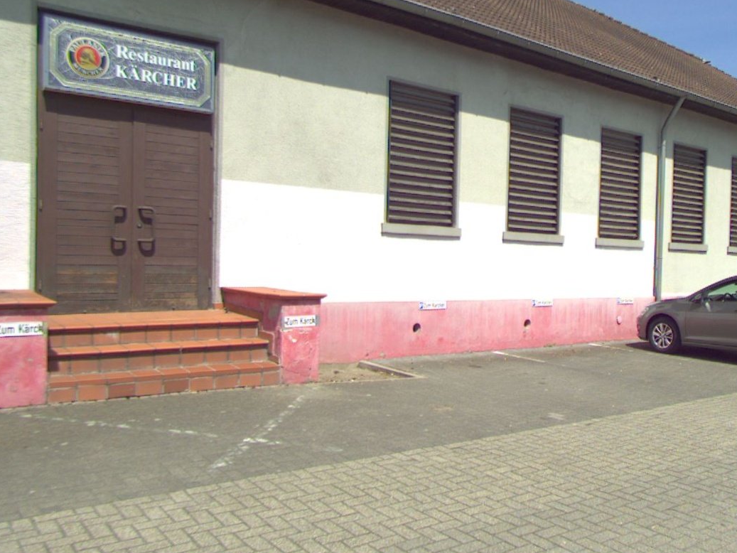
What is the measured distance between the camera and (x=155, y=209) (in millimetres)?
8625

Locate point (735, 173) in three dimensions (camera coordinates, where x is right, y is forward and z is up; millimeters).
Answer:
(8695, 15811, 2366)

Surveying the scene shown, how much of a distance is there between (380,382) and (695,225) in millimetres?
10162

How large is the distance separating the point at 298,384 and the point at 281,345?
451 mm

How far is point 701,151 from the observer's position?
1481cm

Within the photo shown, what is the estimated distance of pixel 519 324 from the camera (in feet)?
38.7

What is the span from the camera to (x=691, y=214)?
14843 millimetres

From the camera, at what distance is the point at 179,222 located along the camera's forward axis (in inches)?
347

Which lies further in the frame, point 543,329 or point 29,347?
point 543,329

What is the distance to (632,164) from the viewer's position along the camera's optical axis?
44.5 feet

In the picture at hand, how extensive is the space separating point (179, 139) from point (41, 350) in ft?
10.6

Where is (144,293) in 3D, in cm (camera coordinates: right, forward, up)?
(-258, 863, -19)

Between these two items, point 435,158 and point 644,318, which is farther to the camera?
point 644,318

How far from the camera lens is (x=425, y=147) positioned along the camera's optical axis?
10.7 meters

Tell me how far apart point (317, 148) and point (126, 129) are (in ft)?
7.88

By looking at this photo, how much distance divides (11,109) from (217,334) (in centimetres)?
305

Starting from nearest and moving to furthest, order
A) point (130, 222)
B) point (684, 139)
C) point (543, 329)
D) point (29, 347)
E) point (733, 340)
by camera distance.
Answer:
point (29, 347) < point (130, 222) < point (733, 340) < point (543, 329) < point (684, 139)

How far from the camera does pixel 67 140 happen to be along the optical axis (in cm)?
817

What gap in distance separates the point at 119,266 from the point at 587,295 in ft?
26.6

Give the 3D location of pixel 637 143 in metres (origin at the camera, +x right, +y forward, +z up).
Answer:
(5.42, 13.68, 2.60)

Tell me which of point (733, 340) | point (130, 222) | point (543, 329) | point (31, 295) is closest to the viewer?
point (31, 295)

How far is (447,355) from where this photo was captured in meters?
10.6
